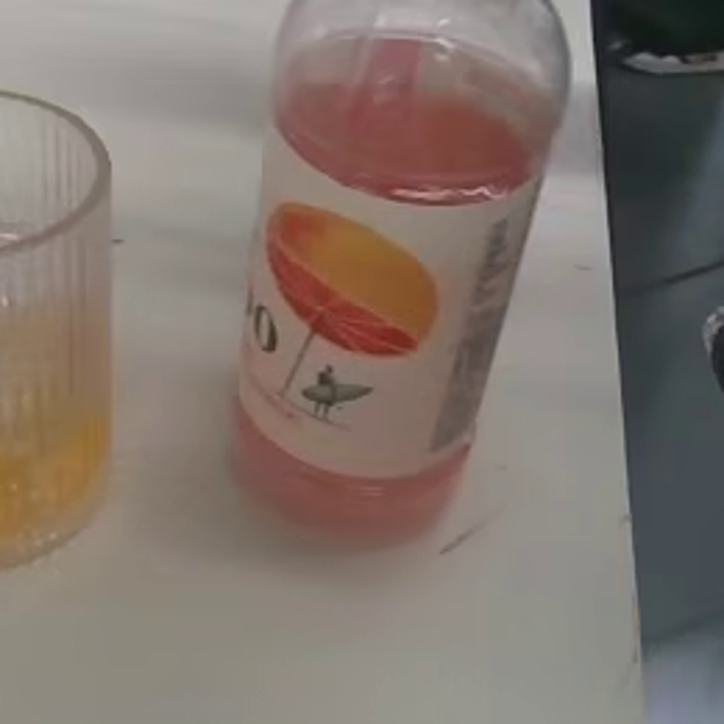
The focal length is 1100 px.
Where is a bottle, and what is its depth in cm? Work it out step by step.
Position in the image: (421, 54)
Edges: (280, 45), (564, 102)
Apparent size = sqrt((564 - 280)^2 + (102 - 45)^2) = 290 px
Real size ≈ 5.8 cm
Depth = focal length * real size / apparent size = 1100 * 5.8 / 290 = 22.0 cm
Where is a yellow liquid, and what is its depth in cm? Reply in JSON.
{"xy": [26, 497], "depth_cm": 25.8}
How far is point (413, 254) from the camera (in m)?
0.216
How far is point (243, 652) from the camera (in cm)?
24.4
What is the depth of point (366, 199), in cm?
21.2
